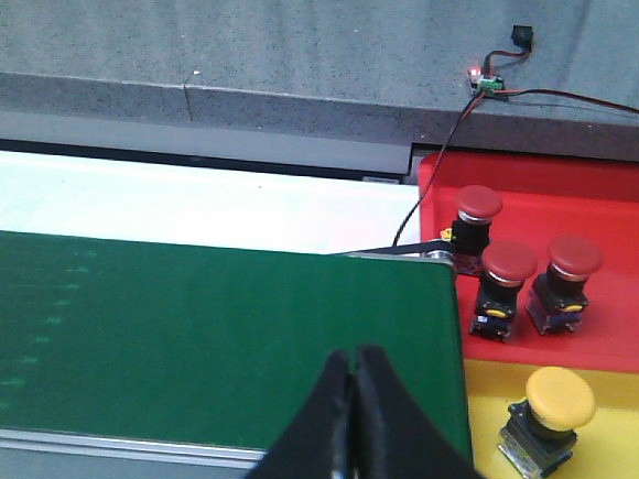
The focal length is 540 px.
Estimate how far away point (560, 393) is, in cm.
30.6
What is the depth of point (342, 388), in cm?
9.3
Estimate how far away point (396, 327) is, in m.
0.347
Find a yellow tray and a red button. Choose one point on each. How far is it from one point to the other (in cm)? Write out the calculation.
Yellow tray: at (637, 464), depth: about 35.4 cm
Red button: at (508, 260), depth: about 38.2 cm
Offset in the image plane: about 15.1 cm
Depth offset = 38.2 - 35.4 = 2.8 cm
Straight-line distance = sqrt(offset in the image plane^2 + depth offset^2) = sqrt(15.1^2 + 2.8^2) = 15.4 cm
